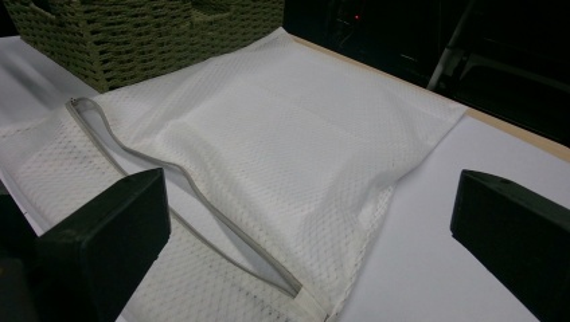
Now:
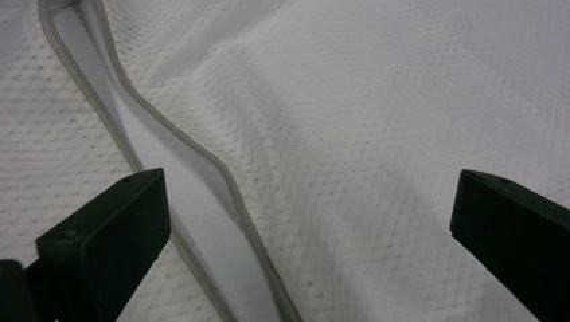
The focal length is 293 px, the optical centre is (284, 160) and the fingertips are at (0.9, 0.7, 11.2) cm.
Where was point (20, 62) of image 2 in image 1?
[62, 134]
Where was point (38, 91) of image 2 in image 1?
[72, 148]
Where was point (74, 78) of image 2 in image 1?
[92, 140]
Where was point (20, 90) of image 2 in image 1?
[62, 148]
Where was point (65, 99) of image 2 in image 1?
[86, 151]
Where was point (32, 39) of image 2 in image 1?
[69, 124]
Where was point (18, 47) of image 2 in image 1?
[60, 128]
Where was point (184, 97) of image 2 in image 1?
[153, 146]
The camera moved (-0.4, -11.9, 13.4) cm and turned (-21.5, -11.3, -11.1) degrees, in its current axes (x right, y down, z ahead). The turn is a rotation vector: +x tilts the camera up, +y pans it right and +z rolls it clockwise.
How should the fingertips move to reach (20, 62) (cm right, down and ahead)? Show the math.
In image 1: (62, 134)
Lens distortion: small
Without the rotation = (62, 134) rotated by (21.5, 11.3, 11.1) degrees = (140, -15)
Shift in x = 140 - 20 = 120 px
Pixels from centre = 140 - 284 = -144 px
Depth = (focal length * move right - pixels from centre * move ahead) / shift = (293 * (-0.4) - (-144) * 13.4) / 120 = (-117.2 - (-1929.6)) / 120 = 1812.4 / 120 = 15.1 cm
Right of the camera = (x - centre x) * depth / focal length = (20 - 284) * 15.1 / 293 = -13.6 cm
Down from the camera = (y - centre y) * depth / focal length = (62 - 160) * 15.1 / 293 = -5.1 cm
From the fingertips = (right, down, depth) - fingertips = (-13.6, -5.1, 15.1) - (0.9, 0.7, 11.2) = (-14.5, -5.8, 3.9) cm
Would the fingertips close on that exact spot? no
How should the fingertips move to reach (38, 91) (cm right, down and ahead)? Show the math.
In image 1: (72, 148)
Lens distortion: small
Without the rotation = (72, 148) rotated by (21.5, 11.3, 11.1) degrees = (149, 2)
Shift in x = 149 - 38 = 111 px
Pixels from centre = 149 - 284 = -135 px
Depth = (focal length * move right - pixels from centre * move ahead) / shift = (293 * (-0.4) - (-135) * 13.4) / 111 = (-117.2 - (-1809)) / 111 = 1691.8 / 111 = 15.2 cm
Right of the camera = (x - centre x) * depth / focal length = (38 - 284) * 15.2 / 293 = -12.8 cm
Down from the camera = (y - centre y) * depth / focal length = (91 - 160) * 15.2 / 293 = -3.6 cm
From the fingertips = (right, down, depth) - fingertips = (-12.8, -3.6, 15.2) - (0.9, 0.7, 11.2) = (-13.7, -4.3, 4.0) cm
Would the fingertips close on that exact spot? no
